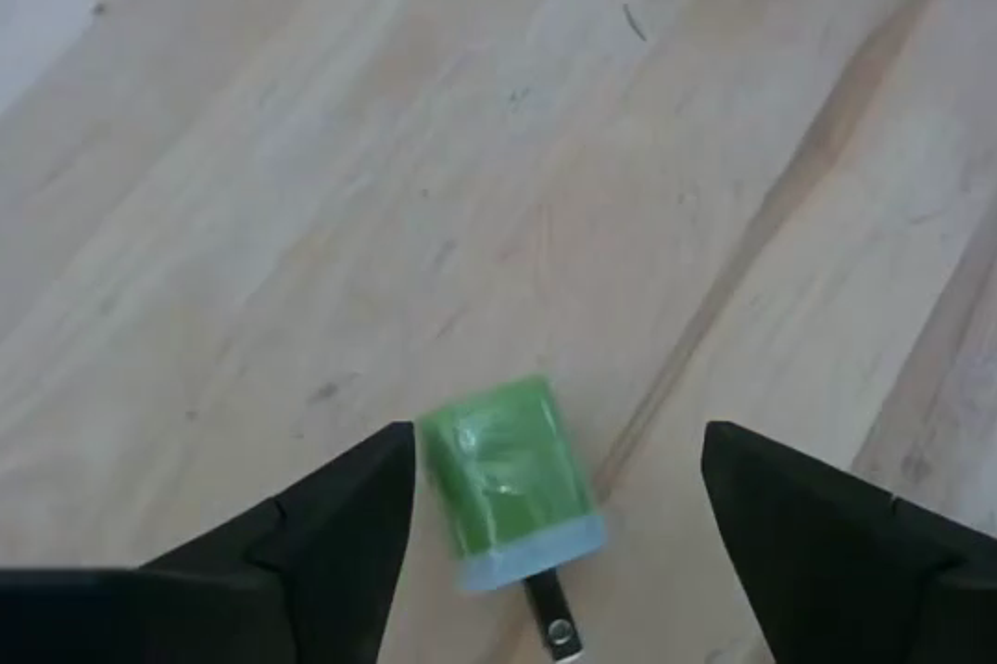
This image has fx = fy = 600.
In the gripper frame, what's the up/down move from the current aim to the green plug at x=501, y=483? Down: 0.5 centimetres.
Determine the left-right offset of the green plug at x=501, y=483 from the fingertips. Left: 1.0 centimetres.
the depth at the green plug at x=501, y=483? Roughly 10.6 centimetres.
